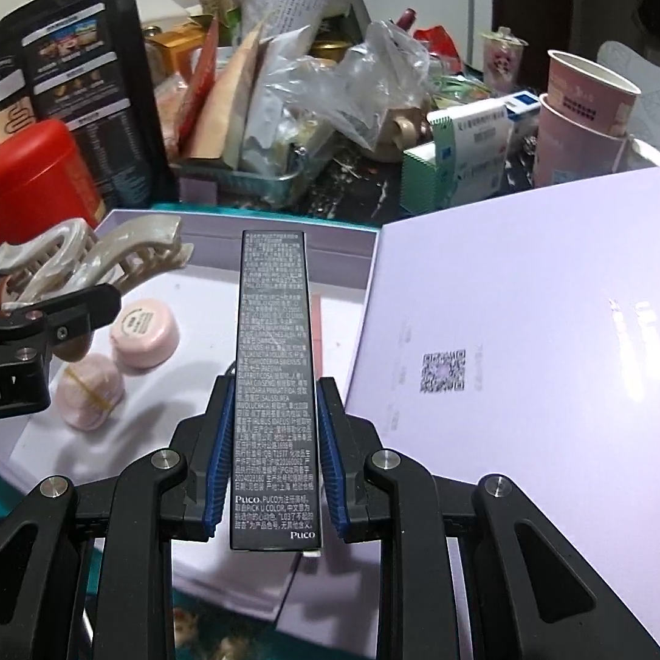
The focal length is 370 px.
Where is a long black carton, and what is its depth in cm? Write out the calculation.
Location: (275, 360)
Endpoints: (235, 392), (314, 392)
Size in the image = 314 − 235 = 79 px
Physical size ≈ 2.4 cm
Distance from the camera = focal length × physical size / size in the image = 370 × 2.4 / 79 = 11.2 cm
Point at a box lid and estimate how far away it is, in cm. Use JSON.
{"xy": [587, 330], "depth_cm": 10.7}
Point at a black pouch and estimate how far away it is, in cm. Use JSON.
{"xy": [70, 86], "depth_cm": 27.6}
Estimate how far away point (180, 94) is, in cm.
41.8
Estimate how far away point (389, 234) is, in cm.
22.0
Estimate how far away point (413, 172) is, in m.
0.298
